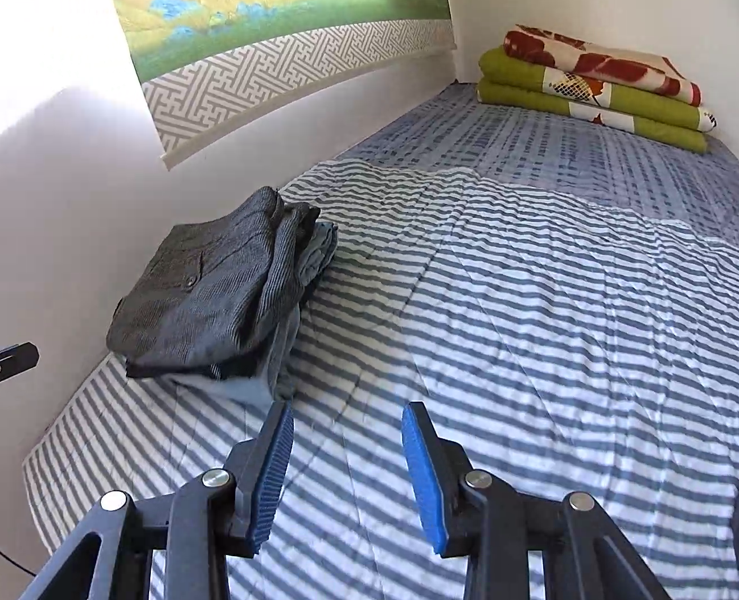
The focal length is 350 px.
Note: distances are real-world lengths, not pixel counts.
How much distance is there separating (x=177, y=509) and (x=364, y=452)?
270 millimetres

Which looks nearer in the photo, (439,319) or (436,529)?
(436,529)

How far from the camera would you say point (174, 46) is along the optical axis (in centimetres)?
40.0

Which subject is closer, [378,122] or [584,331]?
[584,331]

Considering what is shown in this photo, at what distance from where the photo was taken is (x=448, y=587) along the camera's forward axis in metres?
0.203

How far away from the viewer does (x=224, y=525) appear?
6.0 cm

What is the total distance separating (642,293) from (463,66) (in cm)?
157.8

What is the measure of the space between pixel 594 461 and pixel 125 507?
1.113 ft

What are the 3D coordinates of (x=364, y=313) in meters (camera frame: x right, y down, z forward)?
(-0.007, 0.017, 0.438)

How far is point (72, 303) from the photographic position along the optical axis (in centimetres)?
41.3

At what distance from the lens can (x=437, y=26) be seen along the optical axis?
3.705ft

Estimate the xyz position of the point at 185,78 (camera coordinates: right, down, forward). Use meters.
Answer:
(-0.299, -0.381, 0.446)

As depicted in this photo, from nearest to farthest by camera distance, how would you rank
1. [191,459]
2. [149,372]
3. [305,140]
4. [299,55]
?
1. [191,459]
2. [149,372]
3. [299,55]
4. [305,140]

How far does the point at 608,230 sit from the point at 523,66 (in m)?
0.846

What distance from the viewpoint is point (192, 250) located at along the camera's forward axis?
43.8 centimetres

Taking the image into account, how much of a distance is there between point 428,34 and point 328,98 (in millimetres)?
721

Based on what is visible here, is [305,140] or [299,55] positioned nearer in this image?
[299,55]

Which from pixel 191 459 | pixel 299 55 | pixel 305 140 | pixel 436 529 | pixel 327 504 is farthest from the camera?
pixel 305 140

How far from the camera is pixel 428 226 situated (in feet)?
1.824

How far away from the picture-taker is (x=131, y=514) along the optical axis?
55mm

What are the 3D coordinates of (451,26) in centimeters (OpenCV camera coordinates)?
(40.1, -127.3, 123.3)

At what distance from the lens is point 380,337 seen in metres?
0.407

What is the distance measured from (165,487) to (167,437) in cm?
6.7
